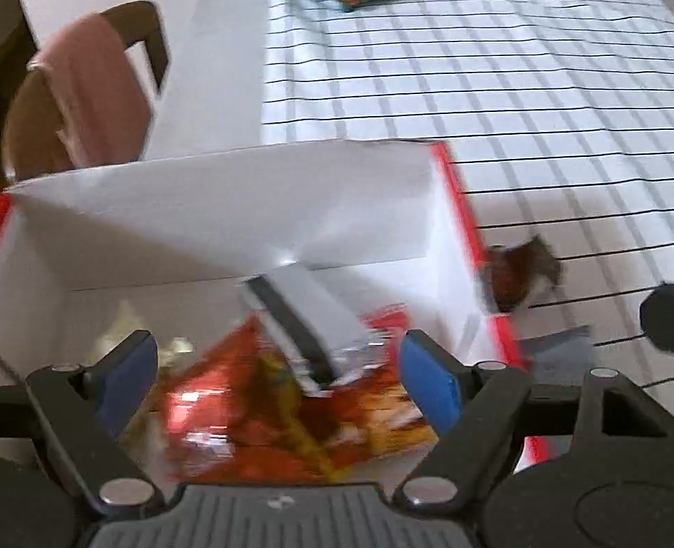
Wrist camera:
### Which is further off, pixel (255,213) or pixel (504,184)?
Pixel (504,184)

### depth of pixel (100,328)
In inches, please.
Roughly 13.3 inches

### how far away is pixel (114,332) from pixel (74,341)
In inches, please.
Roughly 1.2 inches

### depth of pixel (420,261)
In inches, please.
Roughly 14.4 inches

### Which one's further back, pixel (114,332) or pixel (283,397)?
Pixel (114,332)

